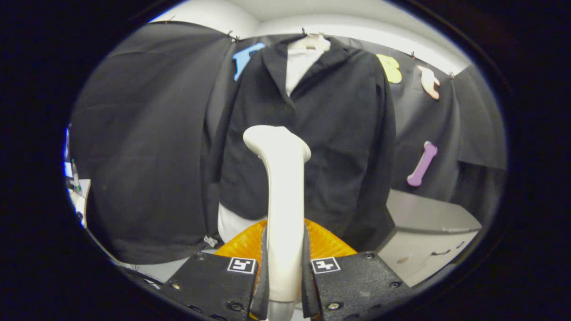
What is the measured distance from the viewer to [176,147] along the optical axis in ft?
2.287

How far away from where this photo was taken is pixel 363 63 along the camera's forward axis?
26.7 cm

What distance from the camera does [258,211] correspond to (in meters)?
0.328

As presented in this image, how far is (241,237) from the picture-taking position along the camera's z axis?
0.323ft

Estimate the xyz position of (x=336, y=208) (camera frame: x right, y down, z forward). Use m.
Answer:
(0.111, 0.120, 0.295)

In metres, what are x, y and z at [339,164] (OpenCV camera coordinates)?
(0.110, 0.010, 0.288)

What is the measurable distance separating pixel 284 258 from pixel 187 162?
93.8cm

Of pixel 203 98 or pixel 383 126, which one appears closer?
pixel 383 126

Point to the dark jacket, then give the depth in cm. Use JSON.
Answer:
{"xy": [312, 131], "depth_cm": 30.2}

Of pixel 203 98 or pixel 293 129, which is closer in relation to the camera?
pixel 293 129

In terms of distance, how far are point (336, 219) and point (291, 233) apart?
0.241 meters

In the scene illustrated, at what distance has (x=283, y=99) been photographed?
29.8 centimetres

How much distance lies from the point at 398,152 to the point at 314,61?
2.193 feet

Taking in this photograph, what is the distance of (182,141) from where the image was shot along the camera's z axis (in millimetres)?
727

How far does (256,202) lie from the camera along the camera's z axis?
0.333m

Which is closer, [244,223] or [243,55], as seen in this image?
[244,223]

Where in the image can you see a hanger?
(314,41)

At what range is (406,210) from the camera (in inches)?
11.09

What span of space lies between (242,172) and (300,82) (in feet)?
0.933

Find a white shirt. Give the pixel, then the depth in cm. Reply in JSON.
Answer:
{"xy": [298, 65], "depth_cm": 31.2}
